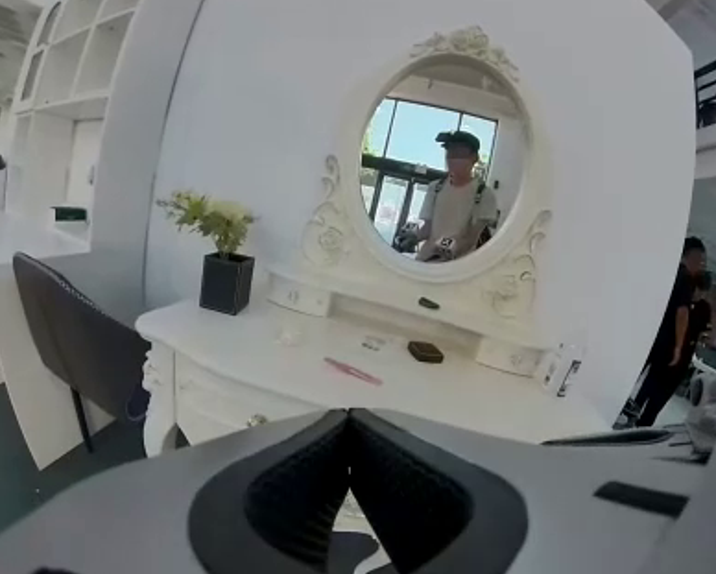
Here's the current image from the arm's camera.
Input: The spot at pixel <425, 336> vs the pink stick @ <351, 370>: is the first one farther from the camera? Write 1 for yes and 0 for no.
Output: 1
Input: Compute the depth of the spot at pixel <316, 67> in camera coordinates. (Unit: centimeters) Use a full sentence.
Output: In camera coordinates, the spot at pixel <316, 67> has a depth of 69.2 cm.
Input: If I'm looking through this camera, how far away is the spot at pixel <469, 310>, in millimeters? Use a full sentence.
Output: From where the picture was taken, the spot at pixel <469, 310> is about 735 mm away.
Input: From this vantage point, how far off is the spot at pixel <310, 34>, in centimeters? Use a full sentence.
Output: The camera sees the spot at pixel <310, 34> at a depth of 67.1 cm.
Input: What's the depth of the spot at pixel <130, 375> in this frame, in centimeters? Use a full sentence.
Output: Seen from the camera, the spot at pixel <130, 375> lies at a depth of 48.0 cm.
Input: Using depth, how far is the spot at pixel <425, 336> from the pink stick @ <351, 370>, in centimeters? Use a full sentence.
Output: A straight line from the spot at pixel <425, 336> to the pink stick @ <351, 370> would be 31.3 cm long.
